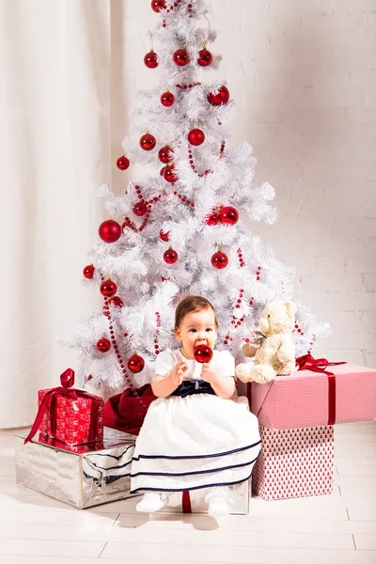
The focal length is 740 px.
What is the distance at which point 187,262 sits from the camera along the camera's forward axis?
262 cm

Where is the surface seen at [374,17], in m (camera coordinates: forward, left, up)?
(3.33, -0.83, 1.18)

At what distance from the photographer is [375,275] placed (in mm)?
3369

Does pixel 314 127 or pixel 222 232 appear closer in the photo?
pixel 222 232

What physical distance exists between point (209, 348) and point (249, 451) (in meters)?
0.31

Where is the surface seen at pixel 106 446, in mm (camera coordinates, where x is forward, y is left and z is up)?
(2250, 246, -498)

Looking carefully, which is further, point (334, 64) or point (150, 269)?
point (334, 64)

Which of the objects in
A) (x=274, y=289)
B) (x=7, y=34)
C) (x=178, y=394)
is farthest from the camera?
(x=7, y=34)

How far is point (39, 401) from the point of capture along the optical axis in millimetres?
2365

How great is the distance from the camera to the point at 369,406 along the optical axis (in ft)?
7.52

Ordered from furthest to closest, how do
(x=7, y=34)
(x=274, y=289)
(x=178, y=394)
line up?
(x=7, y=34) → (x=274, y=289) → (x=178, y=394)

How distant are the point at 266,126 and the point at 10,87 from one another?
114 centimetres

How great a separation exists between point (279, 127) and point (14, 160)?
1.19m

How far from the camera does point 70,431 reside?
7.36ft

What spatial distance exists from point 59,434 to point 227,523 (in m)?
0.58

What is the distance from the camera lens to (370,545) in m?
1.89

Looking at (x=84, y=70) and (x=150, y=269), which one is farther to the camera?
(x=84, y=70)

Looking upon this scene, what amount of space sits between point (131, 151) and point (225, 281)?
1.95 ft

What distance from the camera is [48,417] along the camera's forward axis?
2.33 m

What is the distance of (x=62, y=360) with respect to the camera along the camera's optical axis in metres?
3.38

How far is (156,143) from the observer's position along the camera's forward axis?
268 cm

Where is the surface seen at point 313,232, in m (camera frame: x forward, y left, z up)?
(3.38, -0.57, 0.22)

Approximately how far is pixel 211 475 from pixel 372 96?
6.62 feet
